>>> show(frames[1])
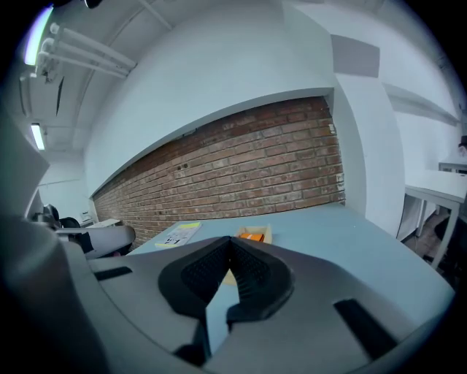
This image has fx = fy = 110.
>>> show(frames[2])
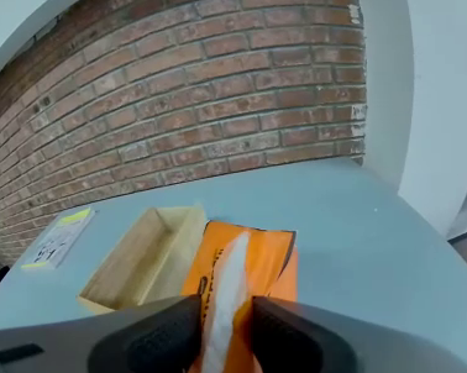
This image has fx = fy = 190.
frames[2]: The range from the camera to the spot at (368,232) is 29.8 centimeters.
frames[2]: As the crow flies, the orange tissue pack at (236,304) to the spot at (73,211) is 88.1 centimeters.
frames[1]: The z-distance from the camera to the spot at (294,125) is 56.9 centimeters.
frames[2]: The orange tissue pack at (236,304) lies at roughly 9.2 centimeters from the camera.
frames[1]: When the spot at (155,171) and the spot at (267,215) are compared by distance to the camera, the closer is the spot at (267,215).
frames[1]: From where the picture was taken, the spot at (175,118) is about 63.0 centimeters away.
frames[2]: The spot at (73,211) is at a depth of 64.6 centimeters.
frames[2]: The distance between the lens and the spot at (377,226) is 30.5 centimeters.
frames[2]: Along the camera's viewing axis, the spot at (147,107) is 52.9 centimeters out.
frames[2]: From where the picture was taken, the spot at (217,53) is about 47.0 centimeters away.
